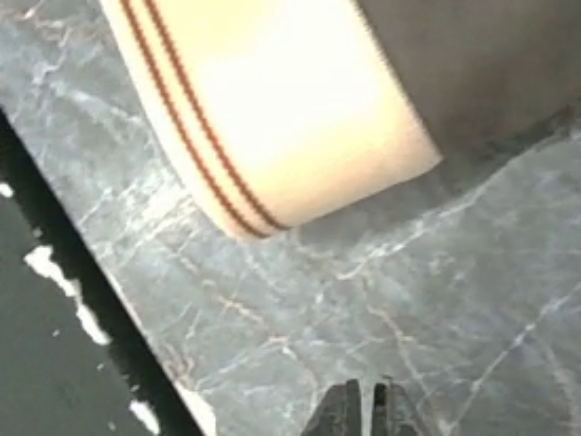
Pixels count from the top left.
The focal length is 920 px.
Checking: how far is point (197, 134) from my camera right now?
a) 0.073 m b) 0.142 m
b)
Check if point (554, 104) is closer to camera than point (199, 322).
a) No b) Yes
b)
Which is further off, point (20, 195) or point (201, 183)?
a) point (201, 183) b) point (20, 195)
b)
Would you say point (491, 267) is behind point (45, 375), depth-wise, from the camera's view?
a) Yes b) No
b)
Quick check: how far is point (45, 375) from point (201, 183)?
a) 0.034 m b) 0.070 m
b)
